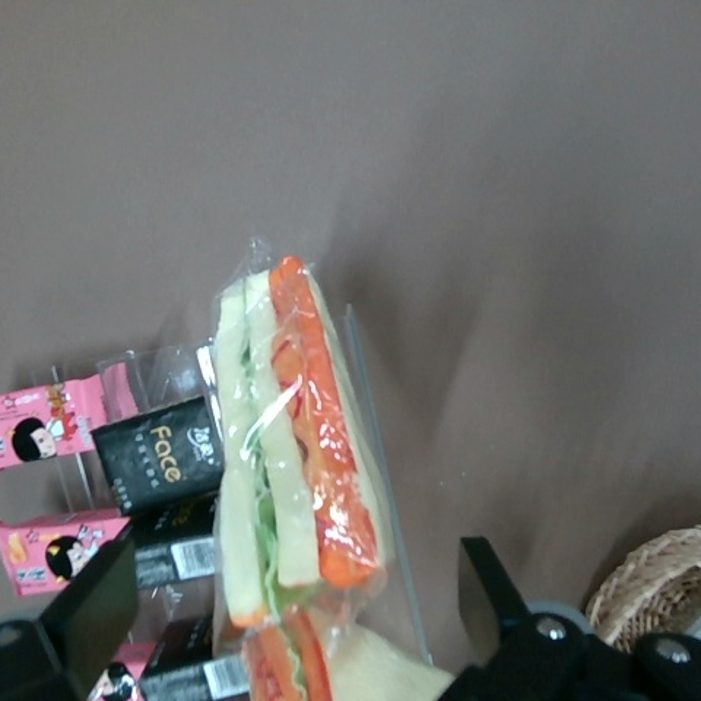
Operator: Fingertips to the wicker basket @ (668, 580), what's the distance?
Robot: 0.321 meters, roughly.
